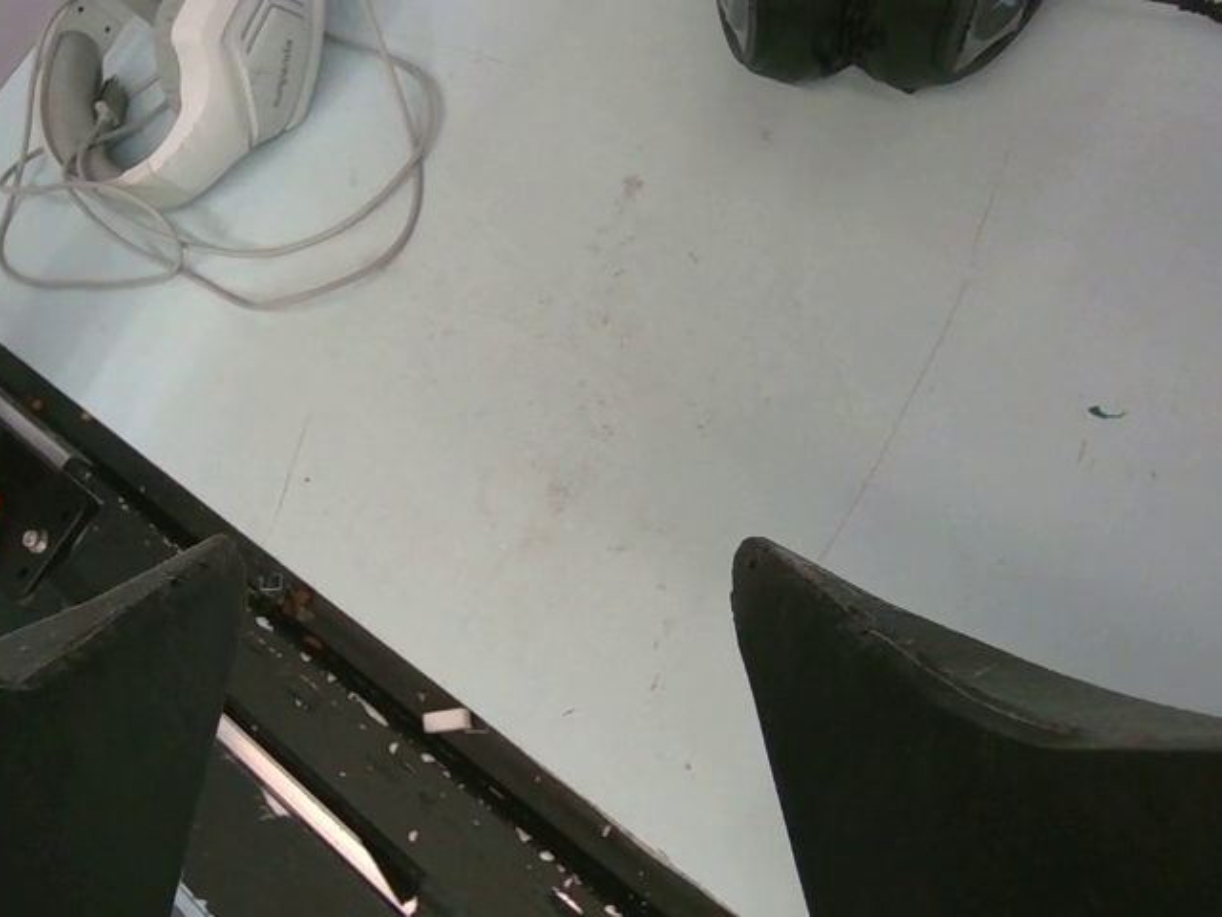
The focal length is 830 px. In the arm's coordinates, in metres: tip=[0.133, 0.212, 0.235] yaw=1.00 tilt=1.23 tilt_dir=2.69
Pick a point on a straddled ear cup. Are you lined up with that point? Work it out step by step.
Straddled ear cup: pixel (165, 67)
Spot straight below the gripper: (659, 665)
Error right in the picture ≈ -0.242 m
Error up in the picture ≈ 0.327 m
Picture right, in the arm's axes = (cos(yaw), sin(yaw)) = (cos(1.00), sin(1.00)) = (0.540, 0.841)
Picture up, in the arm's axes = (-sin(yaw), cos(yaw)) = (-0.841, 0.540)
Move = error right · picture right + error up · picture up = -0.242 · (0.540, 0.841) + 0.327 · (-0.841, 0.540) = (-0.406, -0.027) m
Target = tip + move = (0.133, 0.212) + (-0.406, -0.027) = (-0.273, 0.185) m
Length of the move = √((-0.406)² + (-0.027)²) = 0.407 m
Lined up (within 0.02 m)? 0.407 ≥ 0.02, so no
